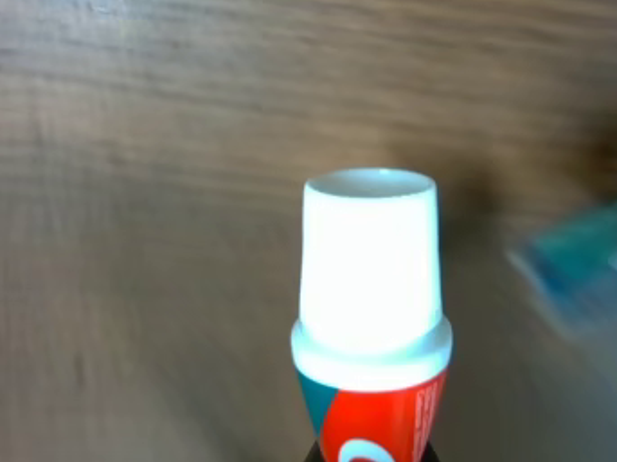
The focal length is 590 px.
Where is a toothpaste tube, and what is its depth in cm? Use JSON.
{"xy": [371, 338], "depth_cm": 6.7}
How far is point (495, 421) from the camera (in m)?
0.126
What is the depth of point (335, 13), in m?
0.088
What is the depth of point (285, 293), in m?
0.111
